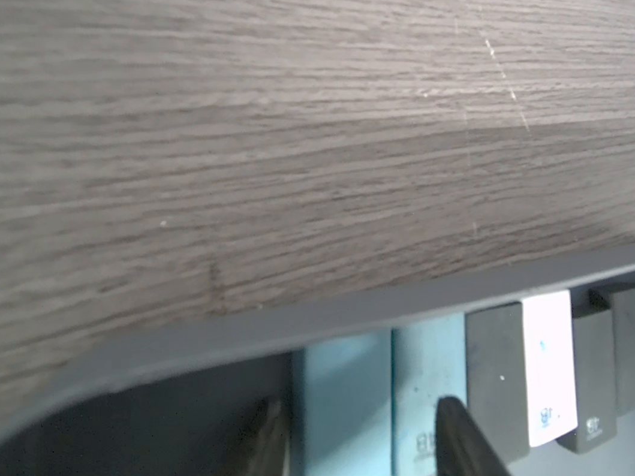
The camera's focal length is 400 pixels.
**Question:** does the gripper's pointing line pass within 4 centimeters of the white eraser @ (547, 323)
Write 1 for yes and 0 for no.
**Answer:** 0

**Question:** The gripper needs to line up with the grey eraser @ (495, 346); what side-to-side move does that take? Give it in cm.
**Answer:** right 4.0 centimeters

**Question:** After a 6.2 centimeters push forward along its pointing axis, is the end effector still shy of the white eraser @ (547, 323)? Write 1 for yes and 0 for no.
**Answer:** 0

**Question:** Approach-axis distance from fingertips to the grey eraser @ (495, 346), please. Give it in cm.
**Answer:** 2.0 centimeters

